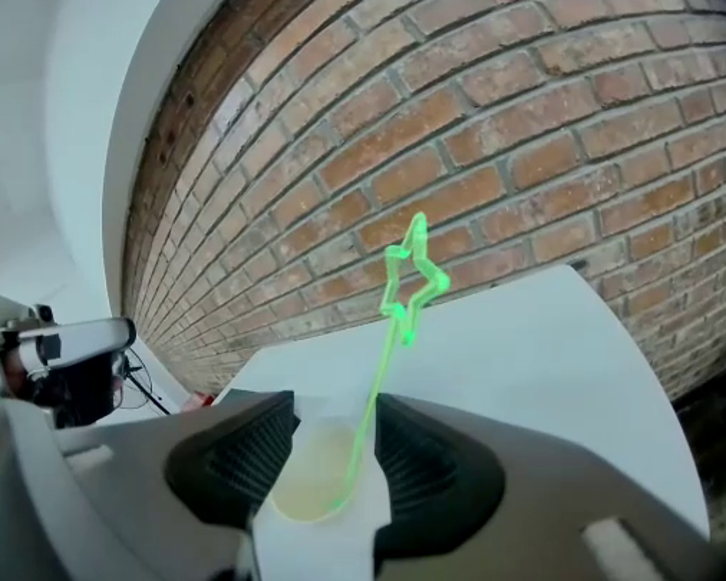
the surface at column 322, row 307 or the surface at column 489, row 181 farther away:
The surface at column 322, row 307
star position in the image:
column 411, row 277
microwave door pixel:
No microwave door visible
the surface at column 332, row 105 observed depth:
26.0 cm
